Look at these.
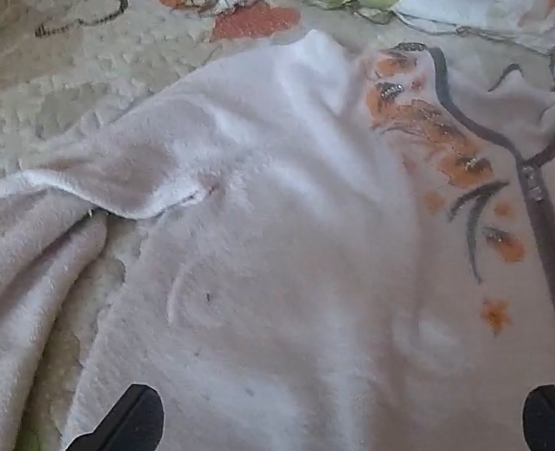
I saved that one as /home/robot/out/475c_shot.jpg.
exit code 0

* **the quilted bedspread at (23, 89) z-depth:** 0.311 m
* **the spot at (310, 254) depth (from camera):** 0.212 m
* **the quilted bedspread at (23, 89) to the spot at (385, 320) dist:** 0.341 m
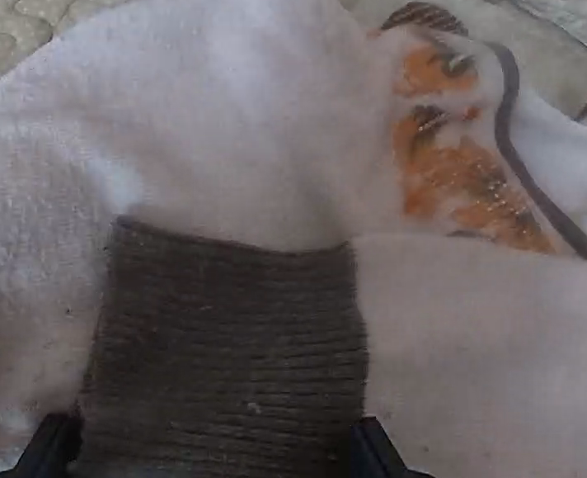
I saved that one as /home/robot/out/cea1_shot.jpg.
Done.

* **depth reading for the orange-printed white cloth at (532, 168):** 0.211 m
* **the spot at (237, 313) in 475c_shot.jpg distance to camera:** 0.189 m
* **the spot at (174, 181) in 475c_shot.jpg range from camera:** 0.235 m
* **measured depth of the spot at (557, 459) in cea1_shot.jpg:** 0.128 m
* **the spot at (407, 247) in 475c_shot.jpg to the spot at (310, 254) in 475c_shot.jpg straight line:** 0.051 m
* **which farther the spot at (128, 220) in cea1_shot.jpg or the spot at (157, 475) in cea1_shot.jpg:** the spot at (128, 220) in cea1_shot.jpg
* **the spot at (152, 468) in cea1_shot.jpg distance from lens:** 0.097 m
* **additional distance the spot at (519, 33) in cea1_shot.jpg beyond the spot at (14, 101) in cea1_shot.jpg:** 0.155 m
